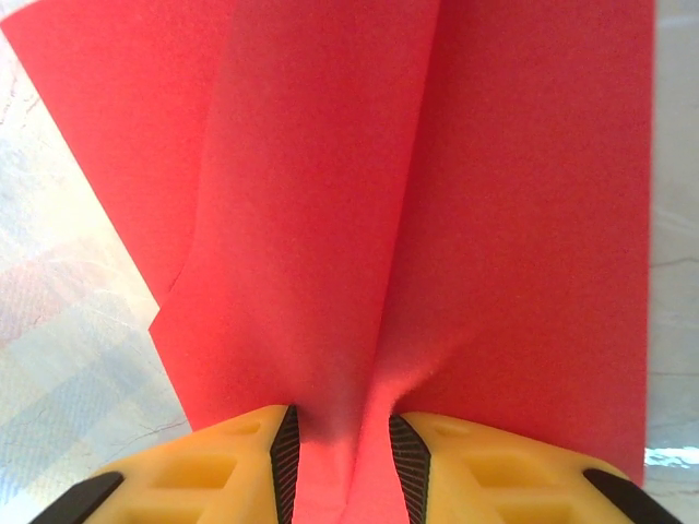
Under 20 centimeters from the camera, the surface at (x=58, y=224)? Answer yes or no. Yes.
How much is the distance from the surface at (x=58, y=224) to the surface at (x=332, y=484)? 9.4 centimeters.
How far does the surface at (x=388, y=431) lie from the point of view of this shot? 8.8 centimeters.
